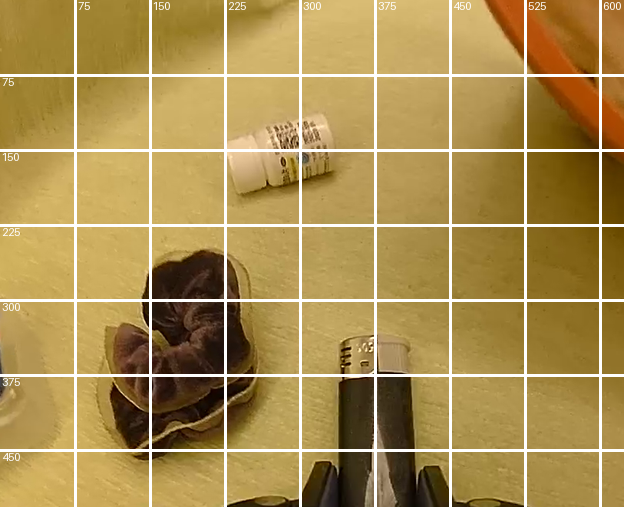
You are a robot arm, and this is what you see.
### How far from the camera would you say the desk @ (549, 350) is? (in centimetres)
19.2 centimetres

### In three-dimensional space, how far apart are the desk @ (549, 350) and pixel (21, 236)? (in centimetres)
24.7 centimetres

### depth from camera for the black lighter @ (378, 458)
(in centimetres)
14.2 centimetres

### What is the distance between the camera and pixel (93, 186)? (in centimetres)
28.4 centimetres

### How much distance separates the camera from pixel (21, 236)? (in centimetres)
26.3 centimetres

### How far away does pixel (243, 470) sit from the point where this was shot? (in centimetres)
17.3 centimetres

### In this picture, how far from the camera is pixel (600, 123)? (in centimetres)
14.2 centimetres

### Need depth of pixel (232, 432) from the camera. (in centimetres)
18.3 centimetres

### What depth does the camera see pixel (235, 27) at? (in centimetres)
41.3 centimetres

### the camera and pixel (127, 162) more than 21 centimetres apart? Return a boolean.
true

